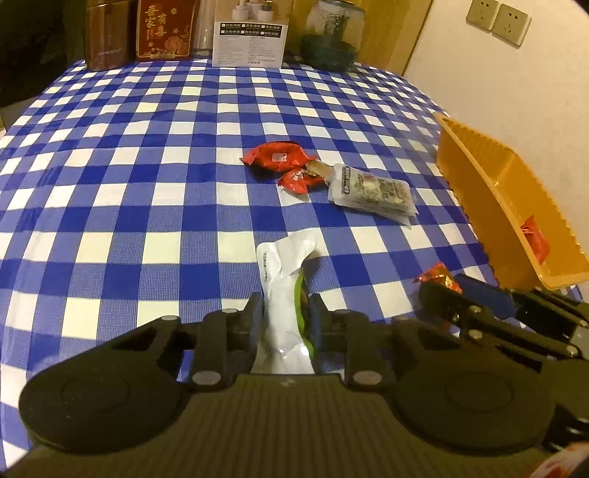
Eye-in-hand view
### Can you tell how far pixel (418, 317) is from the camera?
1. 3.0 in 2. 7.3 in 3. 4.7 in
2

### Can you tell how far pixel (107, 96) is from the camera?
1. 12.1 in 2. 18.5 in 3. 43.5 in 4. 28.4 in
1

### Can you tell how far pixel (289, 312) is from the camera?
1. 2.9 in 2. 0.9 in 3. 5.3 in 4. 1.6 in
3

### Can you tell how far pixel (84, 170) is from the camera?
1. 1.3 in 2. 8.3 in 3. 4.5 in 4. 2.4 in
2

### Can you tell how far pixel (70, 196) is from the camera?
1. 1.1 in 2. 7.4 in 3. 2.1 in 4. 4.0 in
2

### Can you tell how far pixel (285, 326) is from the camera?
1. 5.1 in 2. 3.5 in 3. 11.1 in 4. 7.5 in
1

